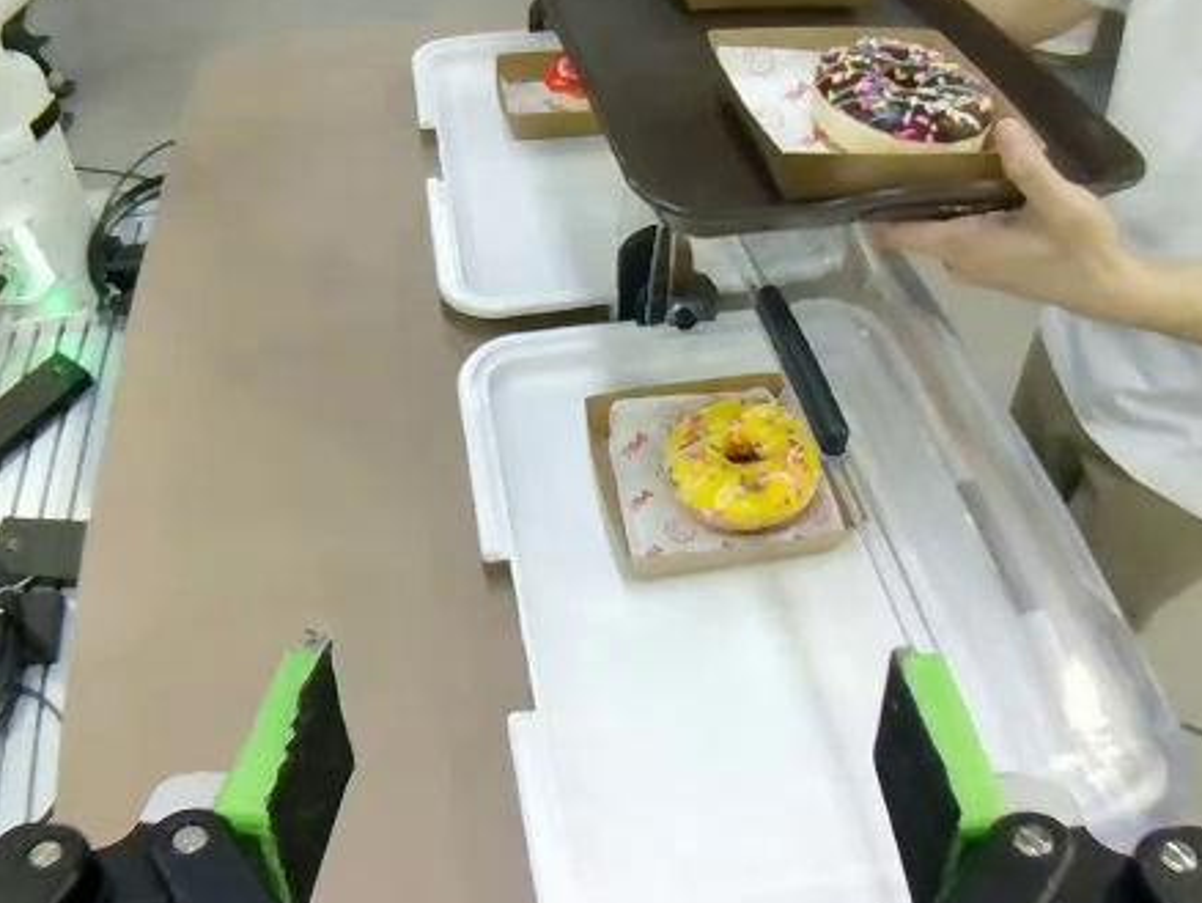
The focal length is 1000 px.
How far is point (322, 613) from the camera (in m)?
0.556
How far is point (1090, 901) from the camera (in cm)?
8.5
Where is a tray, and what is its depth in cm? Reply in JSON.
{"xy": [679, 135], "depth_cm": 49.3}
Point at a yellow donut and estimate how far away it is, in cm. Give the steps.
Pixel: (739, 459)
Edges: (665, 465), (819, 465)
Span in the image = 819 − 665 = 154 px
Real span ≈ 9.3 cm
Depth = focal length × real span / span in the image = 1000 × 9.3 / 154 = 60.4 cm
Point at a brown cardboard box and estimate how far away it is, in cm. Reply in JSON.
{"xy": [764, 547], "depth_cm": 56.2}
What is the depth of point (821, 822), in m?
0.455
